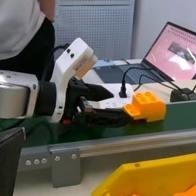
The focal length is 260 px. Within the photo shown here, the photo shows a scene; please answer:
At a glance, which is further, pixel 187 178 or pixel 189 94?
pixel 189 94

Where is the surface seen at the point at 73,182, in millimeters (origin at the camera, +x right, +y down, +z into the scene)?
(-36, 128, 378)

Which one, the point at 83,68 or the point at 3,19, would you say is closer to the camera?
the point at 83,68

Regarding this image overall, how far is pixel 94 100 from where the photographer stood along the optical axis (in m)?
0.39

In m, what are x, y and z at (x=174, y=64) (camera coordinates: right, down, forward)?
(0.327, -0.140, 1.105)

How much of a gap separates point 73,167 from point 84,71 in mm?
140

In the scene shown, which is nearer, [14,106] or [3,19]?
[14,106]

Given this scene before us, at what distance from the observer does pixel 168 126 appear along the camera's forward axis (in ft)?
1.36

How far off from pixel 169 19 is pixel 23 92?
1.10 metres

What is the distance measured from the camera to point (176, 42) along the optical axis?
1144 millimetres

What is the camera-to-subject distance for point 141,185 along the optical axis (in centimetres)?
33.1

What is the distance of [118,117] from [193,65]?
73.3 centimetres

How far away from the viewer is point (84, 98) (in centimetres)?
36.5

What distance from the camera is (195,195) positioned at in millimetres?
348

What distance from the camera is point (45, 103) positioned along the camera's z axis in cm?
34.7

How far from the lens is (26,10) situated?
819 millimetres

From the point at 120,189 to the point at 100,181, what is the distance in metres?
0.07
